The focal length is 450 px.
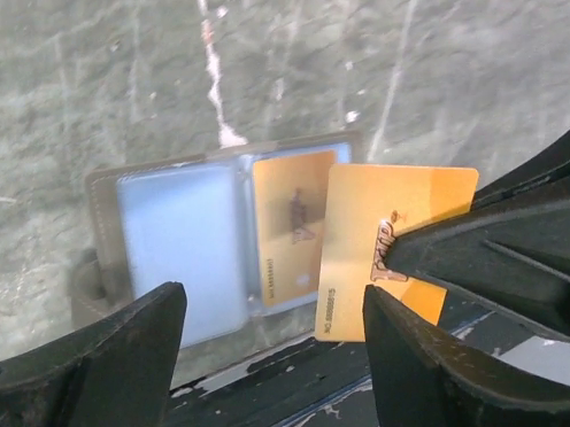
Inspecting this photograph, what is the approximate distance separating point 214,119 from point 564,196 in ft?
0.519

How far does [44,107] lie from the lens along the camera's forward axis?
190 mm

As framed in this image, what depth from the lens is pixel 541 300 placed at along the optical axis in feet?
0.573

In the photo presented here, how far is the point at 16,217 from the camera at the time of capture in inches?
7.65

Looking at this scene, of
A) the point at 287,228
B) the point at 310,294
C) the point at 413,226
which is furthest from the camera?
the point at 310,294

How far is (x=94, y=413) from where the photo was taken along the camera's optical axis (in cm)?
8.5

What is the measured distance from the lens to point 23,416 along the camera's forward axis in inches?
2.50

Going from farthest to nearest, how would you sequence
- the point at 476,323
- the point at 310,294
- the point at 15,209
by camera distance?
the point at 476,323
the point at 310,294
the point at 15,209

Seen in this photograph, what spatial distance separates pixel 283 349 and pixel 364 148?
139mm

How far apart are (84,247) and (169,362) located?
102mm

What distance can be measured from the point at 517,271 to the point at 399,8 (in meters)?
0.179

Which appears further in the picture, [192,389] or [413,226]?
[192,389]

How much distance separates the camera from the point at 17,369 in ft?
0.251

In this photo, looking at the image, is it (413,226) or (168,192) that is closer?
(413,226)

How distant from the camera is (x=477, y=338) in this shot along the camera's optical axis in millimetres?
400

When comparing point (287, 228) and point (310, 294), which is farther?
point (310, 294)

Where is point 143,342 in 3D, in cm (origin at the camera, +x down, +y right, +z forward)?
(3.3, -3.6, 11.3)

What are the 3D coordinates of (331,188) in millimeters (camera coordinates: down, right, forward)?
(-9, 17, 161)

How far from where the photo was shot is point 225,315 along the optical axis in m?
0.243

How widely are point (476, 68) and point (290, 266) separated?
7.75 inches

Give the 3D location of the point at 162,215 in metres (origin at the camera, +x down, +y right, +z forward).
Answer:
(0.001, -0.057, 0.211)

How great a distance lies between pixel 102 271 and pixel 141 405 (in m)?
0.121

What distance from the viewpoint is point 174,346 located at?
139 mm
